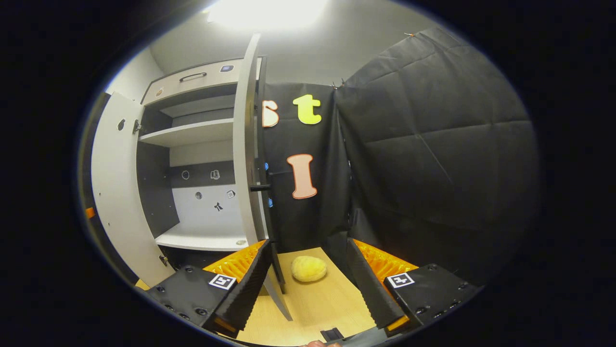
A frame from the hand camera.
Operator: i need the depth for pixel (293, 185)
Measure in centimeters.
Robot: 95.6 centimeters.
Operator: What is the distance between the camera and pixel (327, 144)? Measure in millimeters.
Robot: 1062 millimeters.
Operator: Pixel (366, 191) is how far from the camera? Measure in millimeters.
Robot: 866 millimeters.
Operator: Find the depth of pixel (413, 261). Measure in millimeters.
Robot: 510 millimeters.
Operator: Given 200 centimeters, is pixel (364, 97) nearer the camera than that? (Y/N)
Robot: Y.
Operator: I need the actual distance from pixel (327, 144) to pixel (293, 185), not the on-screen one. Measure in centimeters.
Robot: 40.5 centimeters.
